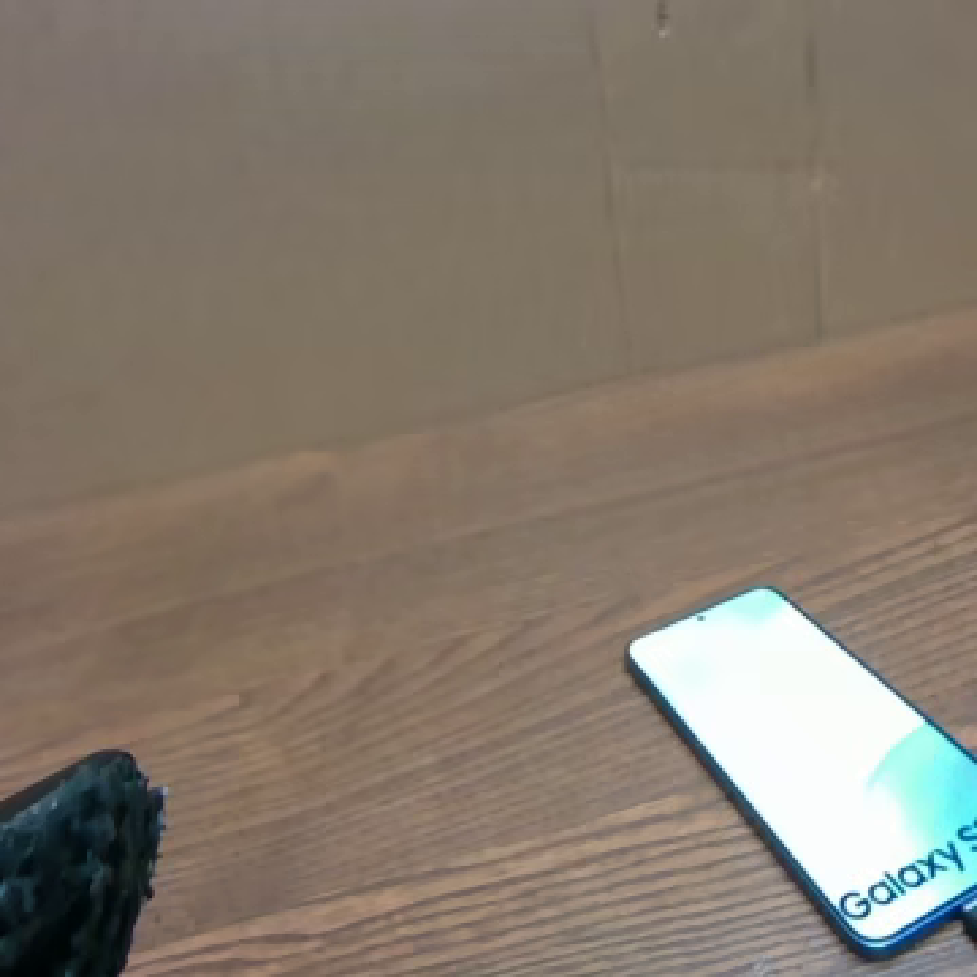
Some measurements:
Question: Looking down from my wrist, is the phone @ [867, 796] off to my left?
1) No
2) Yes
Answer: 1

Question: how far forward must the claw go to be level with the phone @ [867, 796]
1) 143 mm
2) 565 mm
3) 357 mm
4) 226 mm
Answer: 1

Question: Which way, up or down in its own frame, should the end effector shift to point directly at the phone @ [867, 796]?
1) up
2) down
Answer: 2

